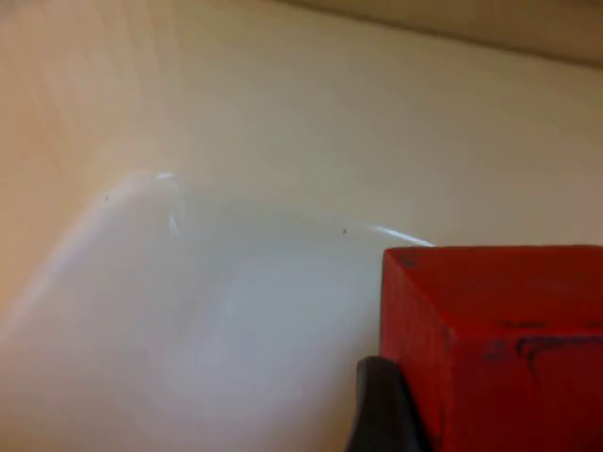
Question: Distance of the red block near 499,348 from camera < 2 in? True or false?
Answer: False

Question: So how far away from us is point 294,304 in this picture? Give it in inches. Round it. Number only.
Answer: 11

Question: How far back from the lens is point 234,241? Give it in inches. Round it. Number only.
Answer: 12

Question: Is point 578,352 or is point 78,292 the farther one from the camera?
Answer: point 78,292

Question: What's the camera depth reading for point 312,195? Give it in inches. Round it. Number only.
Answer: 13

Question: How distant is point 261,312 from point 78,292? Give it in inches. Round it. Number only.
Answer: 4

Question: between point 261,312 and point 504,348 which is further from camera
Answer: point 261,312

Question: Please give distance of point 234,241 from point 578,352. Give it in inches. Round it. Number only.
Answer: 10

